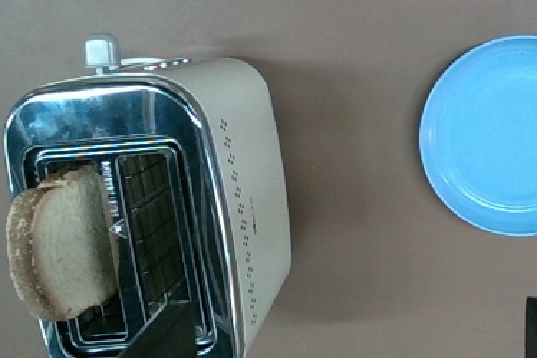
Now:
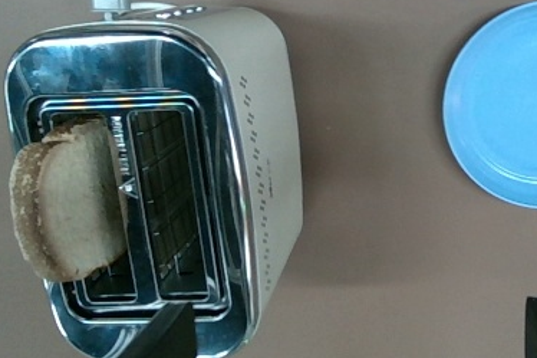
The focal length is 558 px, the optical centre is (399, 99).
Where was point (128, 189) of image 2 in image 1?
[117, 229]
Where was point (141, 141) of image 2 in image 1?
[130, 184]
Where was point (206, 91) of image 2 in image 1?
[187, 134]
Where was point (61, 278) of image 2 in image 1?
[54, 316]
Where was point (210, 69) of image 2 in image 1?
[190, 114]
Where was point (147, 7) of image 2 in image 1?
[137, 62]
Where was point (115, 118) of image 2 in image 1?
[105, 163]
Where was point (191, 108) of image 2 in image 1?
[174, 151]
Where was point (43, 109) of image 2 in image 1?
[39, 158]
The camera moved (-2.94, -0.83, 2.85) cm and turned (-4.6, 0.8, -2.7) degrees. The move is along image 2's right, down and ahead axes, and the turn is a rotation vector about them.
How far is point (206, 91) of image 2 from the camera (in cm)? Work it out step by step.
Same point in image 1: (187, 134)
Lens distortion: small
Without the rotation = (187, 134) rotated by (4.6, -0.8, 2.7) degrees = (178, 79)
Disparity in x = 178 - 206 = -28 px
Pixels from centre = 178 - 399 = -221 px
Depth = (focal length · move right - pixels from centre · move ahead) / disparity = (558 · (-2.94) - (-221) · 2.85) / (-28) = (-1640.52 - (-629.85)) / (-28) = -1010.67 / (-28) = 36.1 cm
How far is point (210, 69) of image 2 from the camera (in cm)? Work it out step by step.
Same point in image 1: (190, 114)
Lens distortion: small
Without the rotation = (190, 114) rotated by (4.6, -0.8, 2.7) degrees = (181, 59)
Disparity in x = 181 - 210 = -29 px
Pixels from centre = 181 - 399 = -218 px
Depth = (focal length · move right - pixels from centre · move ahead) / disparity = (558 · (-2.94) - (-218) · 2.85) / (-29) = (-1640.52 - (-621.3)) / (-29) = -1019.22 / (-29) = 35.1 cm
